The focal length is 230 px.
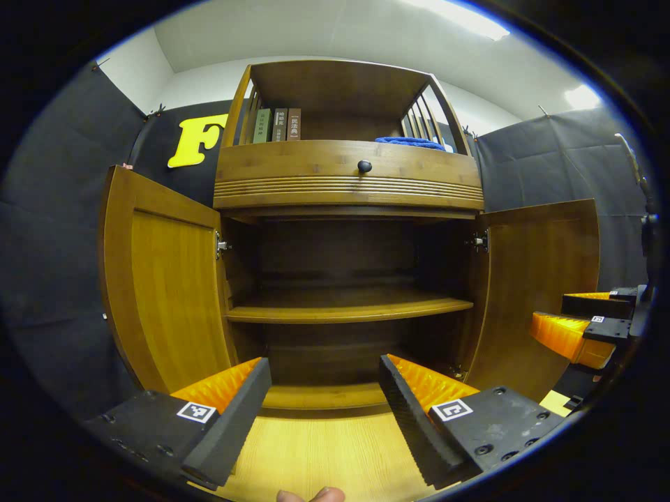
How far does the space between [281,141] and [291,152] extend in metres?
0.04

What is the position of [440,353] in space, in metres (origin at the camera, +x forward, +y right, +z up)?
(0.565, 0.328, -0.355)

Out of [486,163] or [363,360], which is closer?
[363,360]

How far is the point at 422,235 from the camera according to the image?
0.74m

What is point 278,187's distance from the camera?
0.39m

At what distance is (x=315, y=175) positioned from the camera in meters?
0.40

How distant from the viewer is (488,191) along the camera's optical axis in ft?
3.79

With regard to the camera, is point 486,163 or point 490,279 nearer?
point 490,279

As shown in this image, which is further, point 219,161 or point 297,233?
point 297,233

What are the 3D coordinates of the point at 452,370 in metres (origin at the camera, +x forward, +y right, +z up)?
(0.464, 0.326, -0.365)

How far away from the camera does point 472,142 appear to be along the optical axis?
44.89 inches

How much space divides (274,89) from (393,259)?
2.734ft

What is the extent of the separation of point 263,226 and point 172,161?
59.3 centimetres

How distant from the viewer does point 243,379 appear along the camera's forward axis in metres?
0.11

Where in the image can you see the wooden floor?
[324, 453]

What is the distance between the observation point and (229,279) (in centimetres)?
43.8

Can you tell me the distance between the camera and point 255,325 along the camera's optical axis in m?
0.63

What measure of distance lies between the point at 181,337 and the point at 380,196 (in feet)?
1.35
